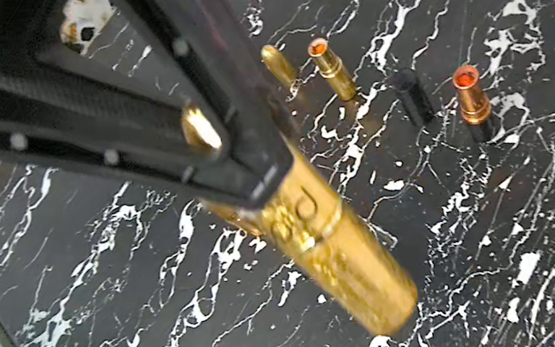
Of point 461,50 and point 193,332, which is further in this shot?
point 193,332

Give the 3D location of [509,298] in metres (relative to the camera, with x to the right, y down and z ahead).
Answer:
(0.147, 0.074, 0.282)

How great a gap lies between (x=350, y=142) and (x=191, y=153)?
308 millimetres

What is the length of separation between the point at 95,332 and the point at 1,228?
0.703ft

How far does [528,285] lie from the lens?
27.9cm

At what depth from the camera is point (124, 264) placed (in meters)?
0.482

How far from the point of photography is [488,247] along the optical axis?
302mm

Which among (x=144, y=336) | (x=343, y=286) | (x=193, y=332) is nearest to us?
(x=343, y=286)

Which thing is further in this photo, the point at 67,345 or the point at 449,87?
the point at 67,345

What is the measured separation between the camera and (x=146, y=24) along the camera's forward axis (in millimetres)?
90

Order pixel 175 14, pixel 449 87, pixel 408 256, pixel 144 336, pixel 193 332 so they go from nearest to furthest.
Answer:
pixel 175 14 → pixel 408 256 → pixel 449 87 → pixel 193 332 → pixel 144 336

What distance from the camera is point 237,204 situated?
103 mm

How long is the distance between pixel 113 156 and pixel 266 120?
0.029m

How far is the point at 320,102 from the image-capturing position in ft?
1.424

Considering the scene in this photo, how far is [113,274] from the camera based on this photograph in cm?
48.4

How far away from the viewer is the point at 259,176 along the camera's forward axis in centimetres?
10.1

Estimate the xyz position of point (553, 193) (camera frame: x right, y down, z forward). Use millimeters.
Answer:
(183, 12, 292)

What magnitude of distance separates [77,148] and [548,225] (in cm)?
28.3

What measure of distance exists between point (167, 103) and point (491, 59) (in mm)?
316

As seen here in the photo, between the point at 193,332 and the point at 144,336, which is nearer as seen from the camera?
the point at 193,332

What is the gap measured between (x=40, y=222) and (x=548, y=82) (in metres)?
0.518

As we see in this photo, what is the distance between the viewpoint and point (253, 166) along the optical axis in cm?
10.1

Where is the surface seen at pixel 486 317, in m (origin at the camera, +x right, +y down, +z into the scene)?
(0.133, 0.085, 0.286)
